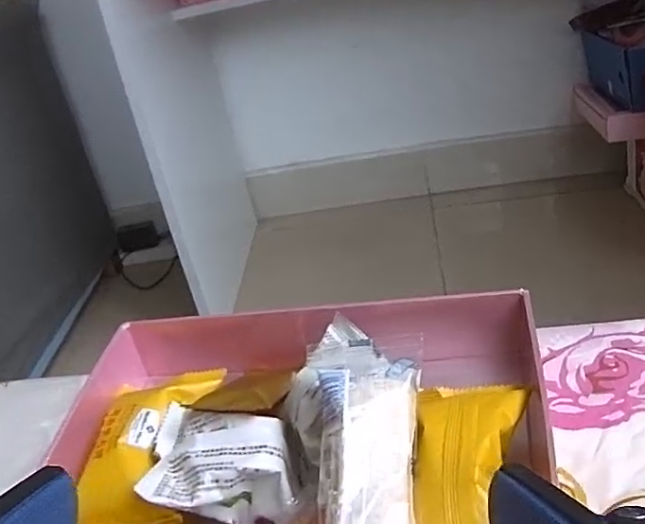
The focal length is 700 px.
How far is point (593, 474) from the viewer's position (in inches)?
12.52

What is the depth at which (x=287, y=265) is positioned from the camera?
3.908 feet

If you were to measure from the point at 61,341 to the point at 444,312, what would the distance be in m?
0.800

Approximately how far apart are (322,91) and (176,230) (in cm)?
45.2

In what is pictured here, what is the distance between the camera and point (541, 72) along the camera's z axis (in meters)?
1.173

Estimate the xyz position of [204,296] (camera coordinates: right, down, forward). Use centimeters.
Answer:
(-16.2, 4.7, 96.4)

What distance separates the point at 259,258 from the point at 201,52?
0.368 metres

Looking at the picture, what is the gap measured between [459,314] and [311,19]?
2.870 feet

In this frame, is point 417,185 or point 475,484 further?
point 417,185

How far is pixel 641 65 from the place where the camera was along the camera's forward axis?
0.937m

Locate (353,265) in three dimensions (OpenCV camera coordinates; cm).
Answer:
(5.0, 0.5, 115.3)

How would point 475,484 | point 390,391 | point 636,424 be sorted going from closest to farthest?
1. point 475,484
2. point 390,391
3. point 636,424

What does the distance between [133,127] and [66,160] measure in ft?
0.511

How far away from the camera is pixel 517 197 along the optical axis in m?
1.231

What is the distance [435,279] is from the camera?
3.522 feet

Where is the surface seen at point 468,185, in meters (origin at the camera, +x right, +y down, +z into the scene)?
(0.270, -0.142, 1.284)

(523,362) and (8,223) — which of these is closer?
(523,362)

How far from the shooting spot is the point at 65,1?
3.577 feet

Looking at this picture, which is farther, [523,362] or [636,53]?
[636,53]

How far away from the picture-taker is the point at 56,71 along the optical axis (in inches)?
43.07

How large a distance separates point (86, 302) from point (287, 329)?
81.9cm

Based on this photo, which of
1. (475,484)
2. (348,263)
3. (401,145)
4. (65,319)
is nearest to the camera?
(475,484)

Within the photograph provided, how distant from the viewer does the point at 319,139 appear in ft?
4.172
